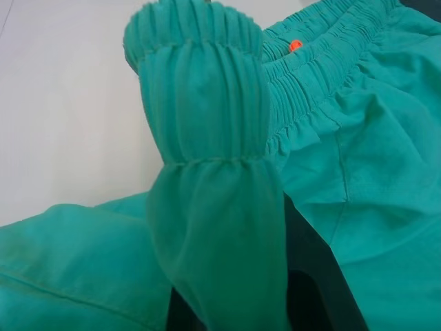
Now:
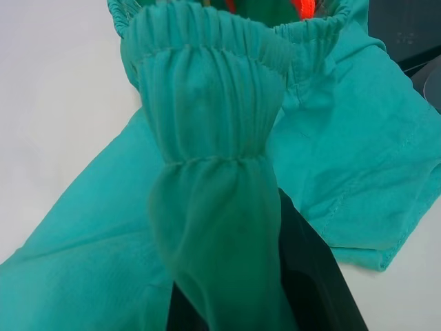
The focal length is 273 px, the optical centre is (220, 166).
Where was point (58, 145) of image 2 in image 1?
[116, 86]
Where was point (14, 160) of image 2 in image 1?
[71, 92]
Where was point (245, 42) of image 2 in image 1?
moved
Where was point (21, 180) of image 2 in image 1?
[76, 110]
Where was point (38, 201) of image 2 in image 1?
[93, 130]
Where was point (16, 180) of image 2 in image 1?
[71, 110]
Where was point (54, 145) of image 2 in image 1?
[112, 84]
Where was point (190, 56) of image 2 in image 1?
moved
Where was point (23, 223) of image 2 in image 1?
[77, 147]
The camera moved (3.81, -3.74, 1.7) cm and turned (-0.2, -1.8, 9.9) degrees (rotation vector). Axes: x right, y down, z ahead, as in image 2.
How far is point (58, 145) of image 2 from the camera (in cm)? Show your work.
In image 1: (116, 86)
Lens distortion: small
Without the rotation = (116, 86) rotated by (0.2, 1.8, -9.9) degrees = (113, 104)
Shift in x = 113 - 58 = 55 px
Pixels from centre = 113 - 220 = -107 px
Depth = (focal length * move right - pixels from centre * move ahead) / shift = (273 * 3.81 - (-107) * 1.7) / 55 = (1040.13 - (-181.9)) / 55 = 1222.03 / 55 = 22.2 cm
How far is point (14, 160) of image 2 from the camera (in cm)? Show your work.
In image 1: (71, 92)
Lens distortion: small
Without the rotation = (71, 92) rotated by (0.2, 1.8, -9.9) degrees = (71, 118)
Shift in x = 71 - 14 = 57 px
Pixels from centre = 71 - 220 = -149 px
Depth = (focal length * move right - pixels from centre * move ahead) / shift = (273 * 3.81 - (-149) * 1.7) / 57 = (1040.13 - (-253.3)) / 57 = 1293.43 / 57 = 22.7 cm
